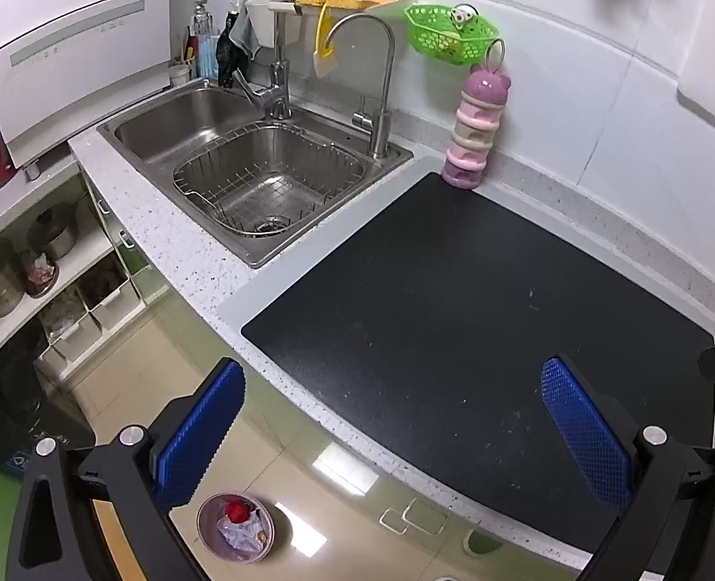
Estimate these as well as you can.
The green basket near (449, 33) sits 434mm from the camera.
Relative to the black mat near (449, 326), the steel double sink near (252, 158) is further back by 327mm.
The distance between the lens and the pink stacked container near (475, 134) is 522mm.
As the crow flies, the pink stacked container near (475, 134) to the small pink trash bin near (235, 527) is 1141mm.
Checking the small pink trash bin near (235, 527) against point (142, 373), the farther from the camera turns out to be point (142, 373).
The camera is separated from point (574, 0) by 331mm.
